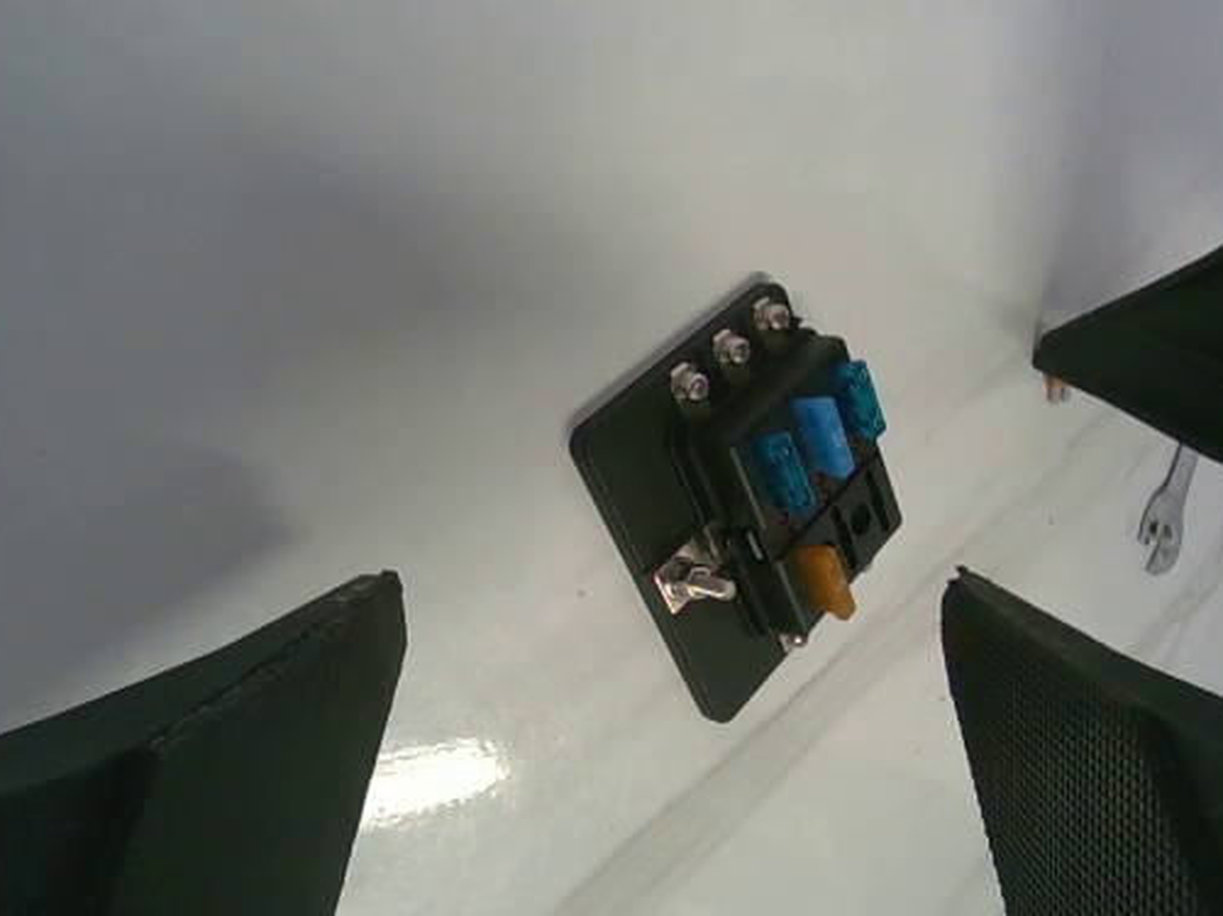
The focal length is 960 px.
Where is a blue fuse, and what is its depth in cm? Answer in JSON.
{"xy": [826, 443], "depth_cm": 20.1}
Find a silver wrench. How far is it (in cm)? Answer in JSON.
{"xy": [1163, 528], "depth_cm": 40.1}
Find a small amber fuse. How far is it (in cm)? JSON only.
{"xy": [821, 563], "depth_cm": 20.5}
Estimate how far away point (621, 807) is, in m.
0.21
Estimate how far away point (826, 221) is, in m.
0.23
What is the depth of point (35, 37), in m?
0.12
